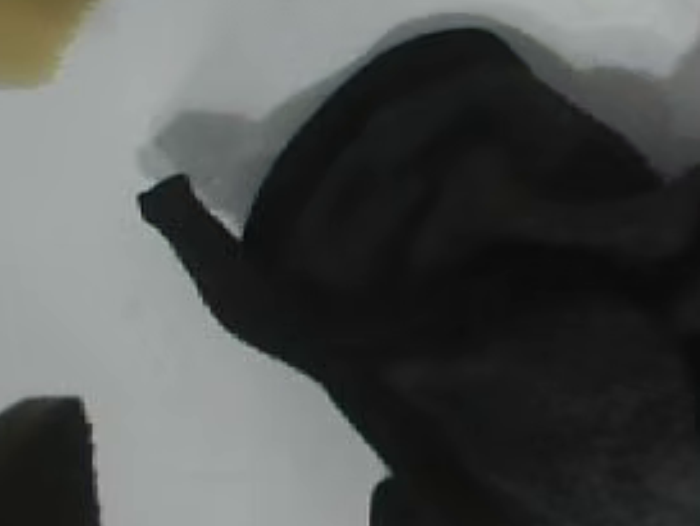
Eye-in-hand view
- the spot at (667, 119) z distance from camera: 7.5 inches
- the spot at (208, 175) distance from viewpoint: 8.4 inches
- distance from the spot at (208, 175) to the spot at (29, 339): 1.8 inches
- sensor-to-spot at (639, 109) distance: 7.5 inches
